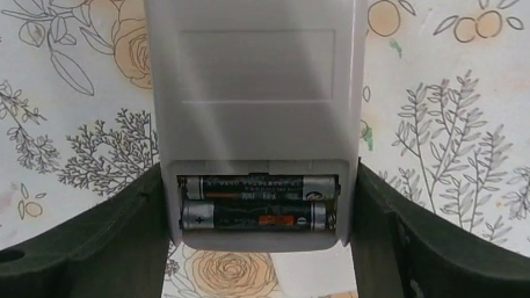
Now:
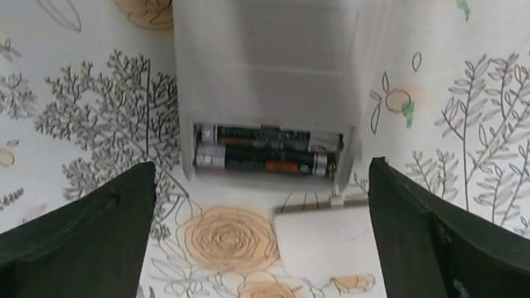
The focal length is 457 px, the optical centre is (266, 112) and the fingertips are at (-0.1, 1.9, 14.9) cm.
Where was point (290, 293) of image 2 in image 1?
out of view
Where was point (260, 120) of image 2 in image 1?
[248, 163]
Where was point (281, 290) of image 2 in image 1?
out of view
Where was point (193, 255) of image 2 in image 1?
[201, 287]
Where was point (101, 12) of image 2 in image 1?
[109, 78]
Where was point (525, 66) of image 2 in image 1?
[457, 89]
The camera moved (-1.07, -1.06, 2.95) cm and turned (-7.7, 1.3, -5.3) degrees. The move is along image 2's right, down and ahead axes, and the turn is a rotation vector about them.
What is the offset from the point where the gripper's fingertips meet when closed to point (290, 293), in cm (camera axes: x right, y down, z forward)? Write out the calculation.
Same point in image 1: out of view, so can't triangulate
Depth by eye ≈ 20.2 cm
Right of the camera = (x - centre x) * depth / focal length = (290 - 266) * 20.2 / 457 = 1.1 cm
Down from the camera = (y - centre y) * depth / focal length = (293 - 112) * 20.2 / 457 = 8.0 cm
Offset = (right, down, depth) - fingertips = (1.1, 8.0, 20.2) - (-0.1, 1.9, 14.9) = (1.2, 6.1, 5.3) cm
Is that point where the fingertips would close? no
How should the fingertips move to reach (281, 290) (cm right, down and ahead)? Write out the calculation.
Same point in image 1: out of view, so can't triangulate
Depth by eye ≈ 20.0 cm
Right of the camera = (x - centre x) * depth / focal length = (281 - 266) * 20.0 / 457 = 0.7 cm
Down from the camera = (y - centre y) * depth / focal length = (290 - 112) * 20.0 / 457 = 7.8 cm
Offset = (right, down, depth) - fingertips = (0.7, 7.8, 20.0) - (-0.1, 1.9, 14.9) = (0.8, 5.9, 5.1) cm
Is that point where the fingertips would close? no
